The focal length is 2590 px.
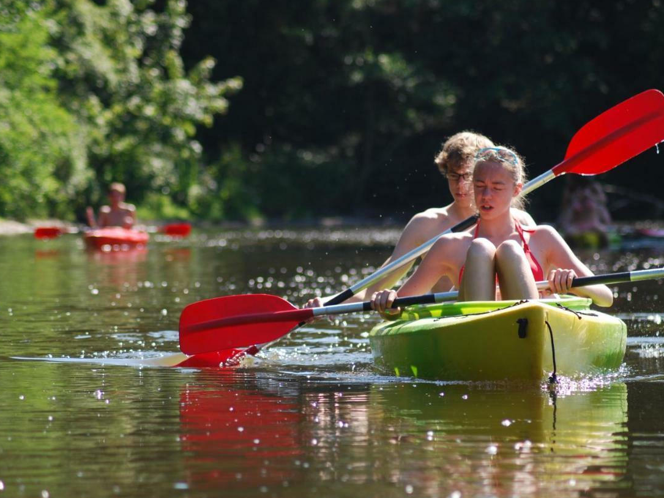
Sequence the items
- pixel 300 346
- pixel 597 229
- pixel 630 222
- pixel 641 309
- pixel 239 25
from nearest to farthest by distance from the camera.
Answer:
pixel 300 346 < pixel 641 309 < pixel 597 229 < pixel 630 222 < pixel 239 25

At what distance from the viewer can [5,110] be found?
4980 centimetres

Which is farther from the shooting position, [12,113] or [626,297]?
[12,113]

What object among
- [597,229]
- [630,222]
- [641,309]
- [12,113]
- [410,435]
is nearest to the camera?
[410,435]

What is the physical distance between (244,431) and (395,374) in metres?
3.18

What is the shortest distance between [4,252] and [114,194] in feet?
10.6

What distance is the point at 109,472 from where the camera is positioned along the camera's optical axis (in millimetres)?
8131

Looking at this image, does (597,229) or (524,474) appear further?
(597,229)

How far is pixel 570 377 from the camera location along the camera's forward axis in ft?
39.1

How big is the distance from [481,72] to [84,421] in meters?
60.8

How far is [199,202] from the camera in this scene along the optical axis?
222ft

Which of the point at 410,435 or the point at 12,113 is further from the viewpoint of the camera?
the point at 12,113

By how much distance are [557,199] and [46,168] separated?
2224cm

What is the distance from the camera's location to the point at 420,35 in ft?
243

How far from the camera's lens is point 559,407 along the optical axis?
419 inches

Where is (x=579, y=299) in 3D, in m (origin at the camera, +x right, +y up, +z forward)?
(1.18, -0.24, 12.36)

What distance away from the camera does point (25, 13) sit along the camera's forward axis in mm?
51206

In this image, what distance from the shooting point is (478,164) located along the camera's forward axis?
11.9m

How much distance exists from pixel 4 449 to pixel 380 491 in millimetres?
1792

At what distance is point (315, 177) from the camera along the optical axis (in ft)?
245

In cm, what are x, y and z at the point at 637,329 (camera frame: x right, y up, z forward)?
(206, -54, 1741)

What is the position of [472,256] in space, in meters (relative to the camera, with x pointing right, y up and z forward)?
(0.63, -0.03, 11.73)

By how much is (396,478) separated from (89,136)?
52.2 m
